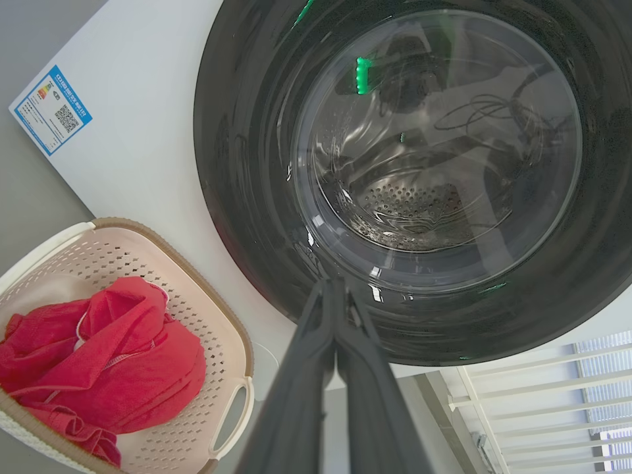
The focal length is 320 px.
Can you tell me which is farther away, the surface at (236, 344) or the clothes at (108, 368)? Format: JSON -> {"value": "surface at (236, 344)"}
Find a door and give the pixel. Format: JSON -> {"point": [238, 164]}
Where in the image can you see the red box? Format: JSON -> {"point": null}
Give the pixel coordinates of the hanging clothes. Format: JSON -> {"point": null}
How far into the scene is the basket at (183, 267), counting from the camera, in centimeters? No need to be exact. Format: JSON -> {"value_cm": 43}
